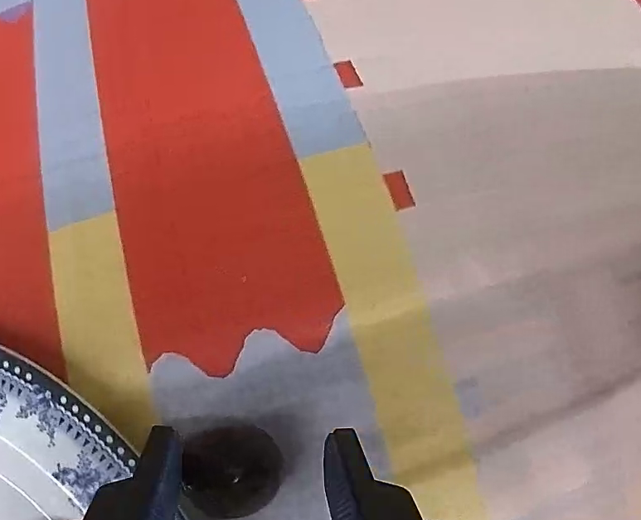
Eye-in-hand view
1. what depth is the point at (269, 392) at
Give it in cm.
14.1
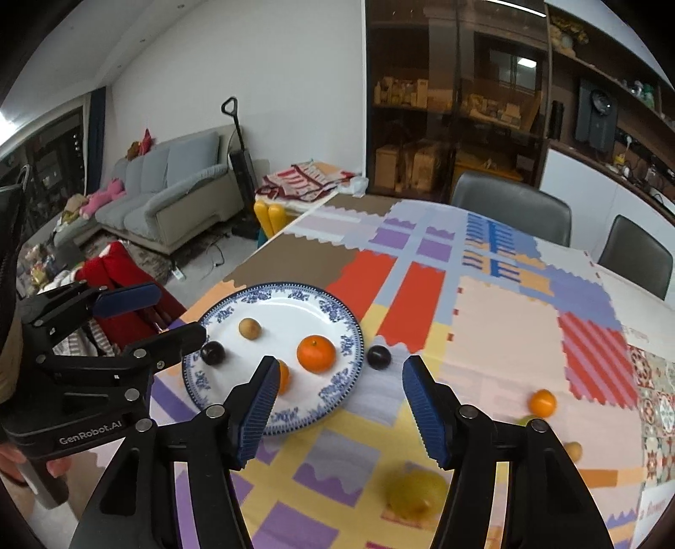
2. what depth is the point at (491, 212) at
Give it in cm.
57.7
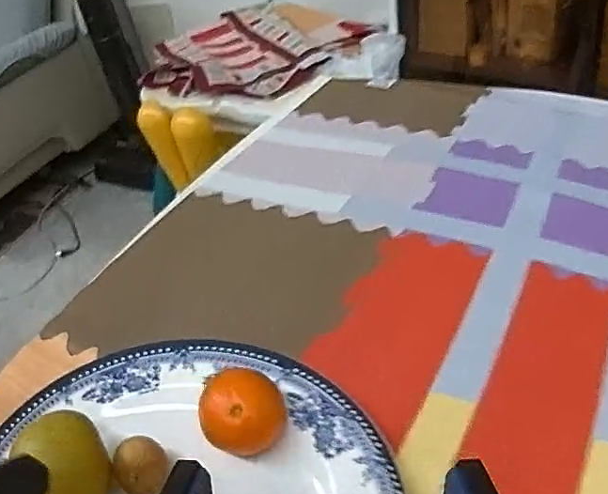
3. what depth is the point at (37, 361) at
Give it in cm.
32.4
